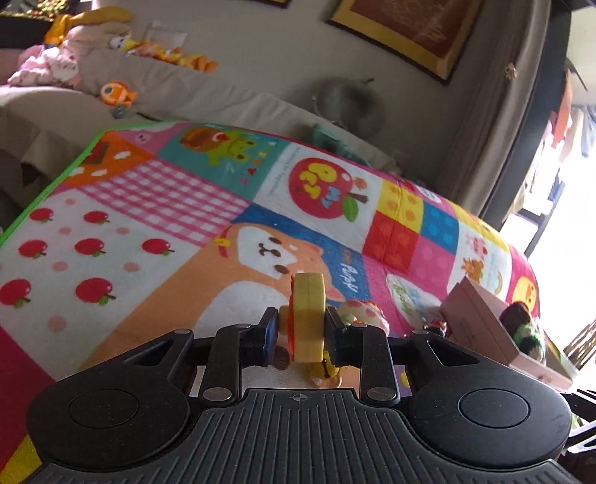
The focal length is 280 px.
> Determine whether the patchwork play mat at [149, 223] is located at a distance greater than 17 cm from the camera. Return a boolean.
true
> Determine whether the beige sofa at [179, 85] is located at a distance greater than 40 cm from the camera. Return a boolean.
true
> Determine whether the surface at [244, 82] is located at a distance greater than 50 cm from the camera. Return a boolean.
true
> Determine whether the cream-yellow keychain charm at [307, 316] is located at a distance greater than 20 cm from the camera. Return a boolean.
false
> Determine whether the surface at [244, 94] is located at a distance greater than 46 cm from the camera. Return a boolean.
true
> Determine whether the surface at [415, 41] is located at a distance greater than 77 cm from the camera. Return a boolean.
true
